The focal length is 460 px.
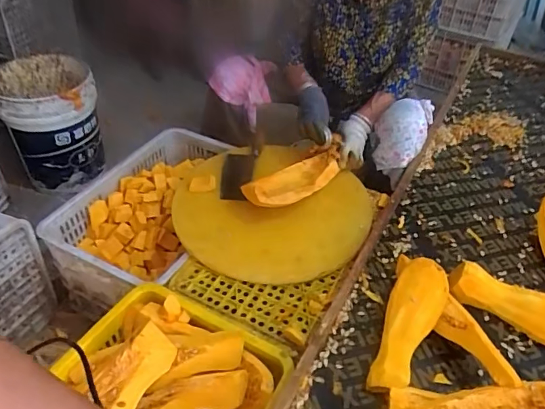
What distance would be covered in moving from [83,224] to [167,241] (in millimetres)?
215

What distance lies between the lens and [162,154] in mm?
1320

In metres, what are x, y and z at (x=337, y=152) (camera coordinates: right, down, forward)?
(0.164, -0.133, 1.153)

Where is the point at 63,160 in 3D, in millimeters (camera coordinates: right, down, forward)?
(-657, -139, 1427)

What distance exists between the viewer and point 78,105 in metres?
1.330

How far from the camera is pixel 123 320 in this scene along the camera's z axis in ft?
2.896

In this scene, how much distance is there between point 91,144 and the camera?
144.9 cm

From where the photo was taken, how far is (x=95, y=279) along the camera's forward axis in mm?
1026

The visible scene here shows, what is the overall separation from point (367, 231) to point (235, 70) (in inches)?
20.82

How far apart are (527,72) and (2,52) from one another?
188.6 cm

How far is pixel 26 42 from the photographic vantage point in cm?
153.4

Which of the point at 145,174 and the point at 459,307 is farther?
the point at 145,174

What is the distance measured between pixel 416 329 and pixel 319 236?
0.300 m

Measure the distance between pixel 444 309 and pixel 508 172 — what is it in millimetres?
574

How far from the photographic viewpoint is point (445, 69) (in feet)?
7.299

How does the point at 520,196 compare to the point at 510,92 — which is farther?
the point at 510,92

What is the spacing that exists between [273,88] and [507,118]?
2.469 ft

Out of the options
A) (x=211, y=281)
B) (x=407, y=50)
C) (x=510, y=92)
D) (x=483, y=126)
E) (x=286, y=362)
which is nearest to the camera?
(x=286, y=362)

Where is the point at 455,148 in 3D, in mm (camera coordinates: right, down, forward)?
(524, -160, 1306)

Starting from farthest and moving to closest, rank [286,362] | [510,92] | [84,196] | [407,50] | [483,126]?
[510,92]
[483,126]
[407,50]
[84,196]
[286,362]

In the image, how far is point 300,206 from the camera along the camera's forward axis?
107.3 centimetres

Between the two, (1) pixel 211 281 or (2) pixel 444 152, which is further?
(2) pixel 444 152

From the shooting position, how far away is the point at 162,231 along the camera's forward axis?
115.4 centimetres
